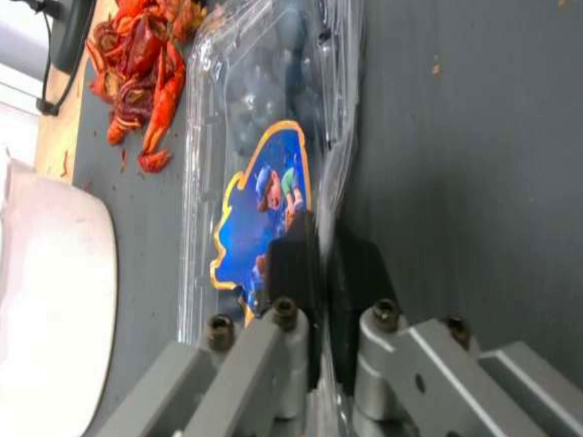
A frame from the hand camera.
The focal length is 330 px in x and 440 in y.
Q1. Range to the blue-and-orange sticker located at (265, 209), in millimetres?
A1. About 154 mm from the camera.

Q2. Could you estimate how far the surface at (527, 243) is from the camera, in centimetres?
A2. Looks like 10.2 cm.

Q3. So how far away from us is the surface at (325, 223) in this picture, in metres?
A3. 0.134 m from the camera.

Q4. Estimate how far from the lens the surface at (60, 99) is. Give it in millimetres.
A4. Depth: 550 mm.

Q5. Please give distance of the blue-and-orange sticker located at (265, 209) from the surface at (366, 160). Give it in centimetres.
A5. ~4.9 cm

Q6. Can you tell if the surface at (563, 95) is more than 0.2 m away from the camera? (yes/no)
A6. No.

